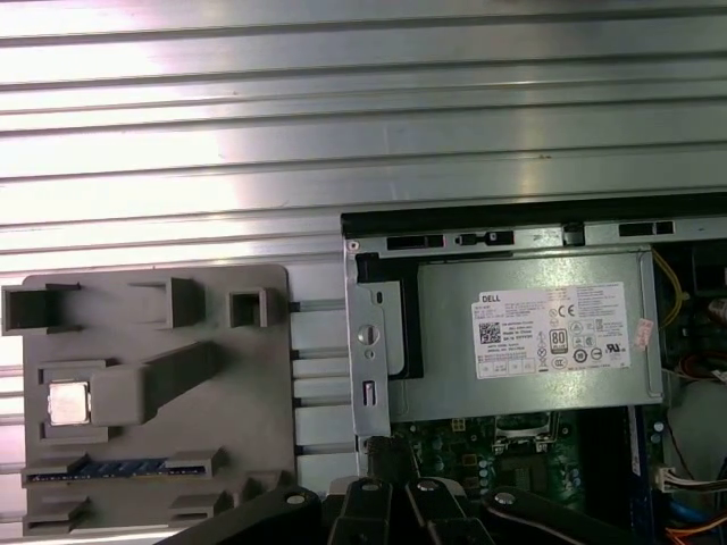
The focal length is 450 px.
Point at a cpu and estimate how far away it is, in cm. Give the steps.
Location: (68, 402)
Opposite edges: (69, 382), (69, 424)
Size in pixels = 424 - 382 = 42 px
Actual size ≈ 3.3 cm
Distance = focal length × actual size / size in pixels = 450 × 3.3 / 42 = 35.4 cm
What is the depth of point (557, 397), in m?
0.220
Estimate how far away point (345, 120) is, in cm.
38.4
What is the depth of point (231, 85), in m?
0.383
